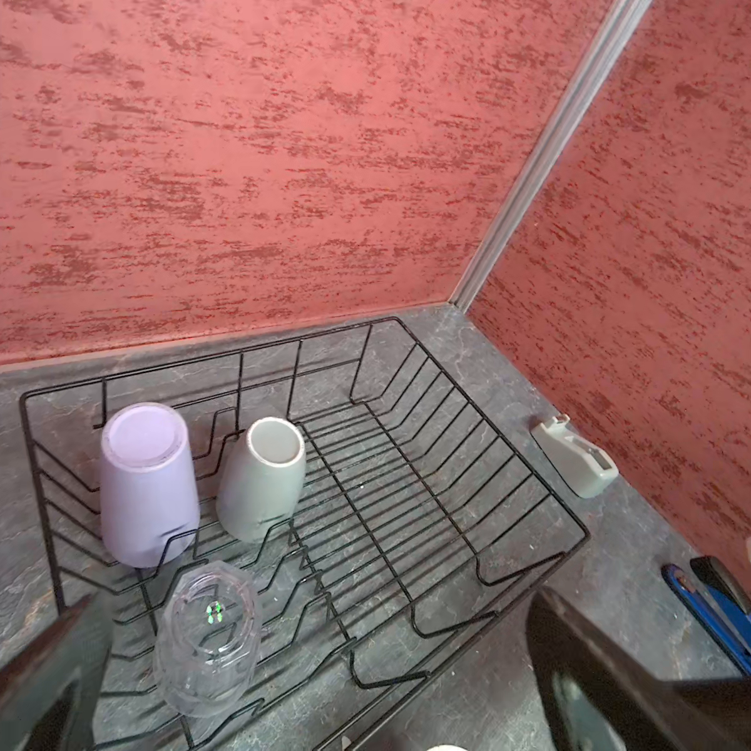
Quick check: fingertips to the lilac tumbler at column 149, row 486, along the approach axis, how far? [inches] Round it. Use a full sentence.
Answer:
Along the gripper's pointing direction, the lilac tumbler at column 149, row 486 lies ahead of the fingertips by 7in.
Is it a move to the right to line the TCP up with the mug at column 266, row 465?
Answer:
No
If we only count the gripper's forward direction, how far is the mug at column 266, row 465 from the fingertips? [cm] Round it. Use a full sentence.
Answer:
The forward distance from the fingertips along the gripper's axis to the mug at column 266, row 465 is 22cm.
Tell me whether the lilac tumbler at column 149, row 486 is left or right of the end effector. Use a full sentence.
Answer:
To line up with the lilac tumbler at column 149, row 486, the gripper must shift left.
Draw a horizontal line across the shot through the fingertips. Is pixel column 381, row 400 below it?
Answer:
No.
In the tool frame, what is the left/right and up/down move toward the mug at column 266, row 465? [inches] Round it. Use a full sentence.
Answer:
The sideways and vertical offset from the gripper's axis to the mug at column 266, row 465 is 2in left and 5in down.
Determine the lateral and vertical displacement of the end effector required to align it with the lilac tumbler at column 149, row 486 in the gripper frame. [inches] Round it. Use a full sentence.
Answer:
In the gripper's own frame, pointing the fingers straight at the lilac tumbler at column 149, row 486 calls for a shift of 5in left and 5in down.
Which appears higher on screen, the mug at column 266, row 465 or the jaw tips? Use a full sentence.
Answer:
In the image, the mug at column 266, row 465 appears higher than the jaw tips.
